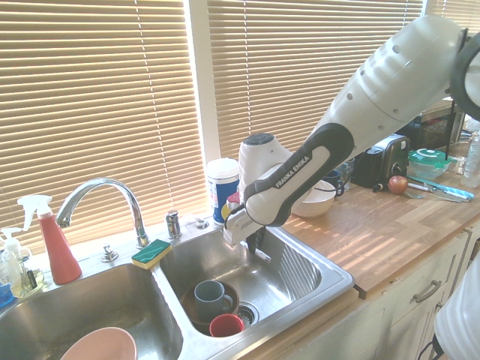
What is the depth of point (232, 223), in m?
0.686
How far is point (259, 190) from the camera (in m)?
0.540
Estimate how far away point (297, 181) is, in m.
0.493
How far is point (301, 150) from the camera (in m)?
0.470
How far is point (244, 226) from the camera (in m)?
0.716
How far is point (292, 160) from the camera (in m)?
0.484
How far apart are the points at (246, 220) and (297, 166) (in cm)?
26.9
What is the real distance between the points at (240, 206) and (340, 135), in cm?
32.8
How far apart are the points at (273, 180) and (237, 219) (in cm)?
20.2
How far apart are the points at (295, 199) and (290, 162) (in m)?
0.068
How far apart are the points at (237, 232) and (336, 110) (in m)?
0.374
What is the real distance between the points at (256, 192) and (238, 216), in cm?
16.4
